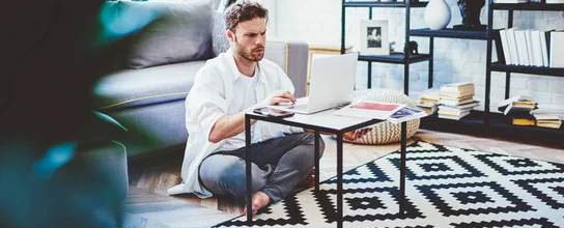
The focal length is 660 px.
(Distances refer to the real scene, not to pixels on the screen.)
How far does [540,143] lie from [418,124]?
2.21ft

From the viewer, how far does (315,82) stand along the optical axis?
2206 mm

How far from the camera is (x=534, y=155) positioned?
3431mm

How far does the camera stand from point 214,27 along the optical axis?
3943 mm

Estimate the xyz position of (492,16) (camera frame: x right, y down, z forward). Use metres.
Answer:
(1.21, -0.56, 3.80)

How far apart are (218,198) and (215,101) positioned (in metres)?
0.54

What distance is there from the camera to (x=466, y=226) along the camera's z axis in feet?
7.86

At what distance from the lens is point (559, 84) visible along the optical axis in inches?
157

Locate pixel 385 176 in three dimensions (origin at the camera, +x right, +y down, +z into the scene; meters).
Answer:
(0.48, 0.29, 3.07)

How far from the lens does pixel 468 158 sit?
3.38 metres

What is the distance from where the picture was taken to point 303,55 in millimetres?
3699

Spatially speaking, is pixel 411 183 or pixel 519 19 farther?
pixel 519 19

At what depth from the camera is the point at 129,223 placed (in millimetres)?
273

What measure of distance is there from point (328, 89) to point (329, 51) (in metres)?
2.29

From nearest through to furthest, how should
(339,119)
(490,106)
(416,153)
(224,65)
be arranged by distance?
(339,119) → (224,65) → (416,153) → (490,106)

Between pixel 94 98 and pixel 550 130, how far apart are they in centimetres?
370

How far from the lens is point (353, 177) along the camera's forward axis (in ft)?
10.1

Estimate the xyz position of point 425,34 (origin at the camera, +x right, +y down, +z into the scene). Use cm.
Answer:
(87, -48, 402)

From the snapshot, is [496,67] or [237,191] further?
[496,67]

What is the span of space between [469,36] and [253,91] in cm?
173

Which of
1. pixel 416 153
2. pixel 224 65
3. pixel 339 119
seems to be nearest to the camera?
pixel 339 119

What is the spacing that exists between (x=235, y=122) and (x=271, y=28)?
2889 mm

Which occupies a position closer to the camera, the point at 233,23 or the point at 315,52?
the point at 233,23
